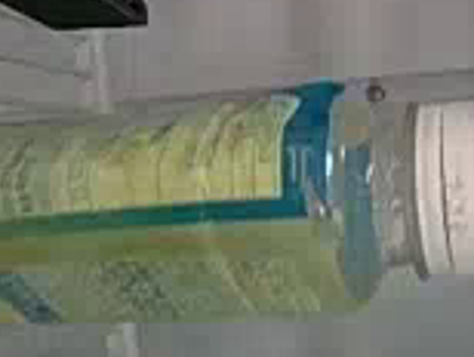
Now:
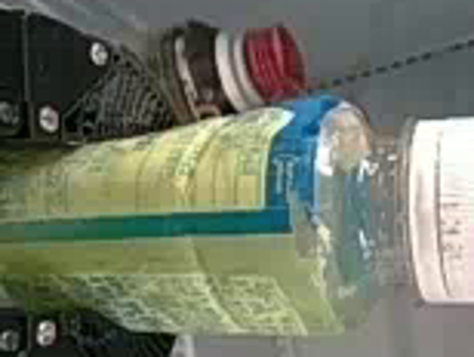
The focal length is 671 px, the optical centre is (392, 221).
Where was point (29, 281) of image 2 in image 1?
moved
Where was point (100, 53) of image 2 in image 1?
moved
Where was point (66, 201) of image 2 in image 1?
moved
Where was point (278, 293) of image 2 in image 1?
moved
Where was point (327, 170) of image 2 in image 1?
moved
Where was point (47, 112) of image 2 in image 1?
moved
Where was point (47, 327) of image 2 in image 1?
moved
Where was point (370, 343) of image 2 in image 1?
[246, 4]
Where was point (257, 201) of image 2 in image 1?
moved
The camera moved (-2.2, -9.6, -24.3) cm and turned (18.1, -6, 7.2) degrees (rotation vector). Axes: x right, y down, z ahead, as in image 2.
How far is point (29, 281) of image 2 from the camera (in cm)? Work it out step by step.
In image 1: it moved, so can't triangulate
Depth ≈ 14.9 cm
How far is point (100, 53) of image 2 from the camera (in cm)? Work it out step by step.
In image 1: it moved, so can't triangulate
Depth ≈ 15.0 cm
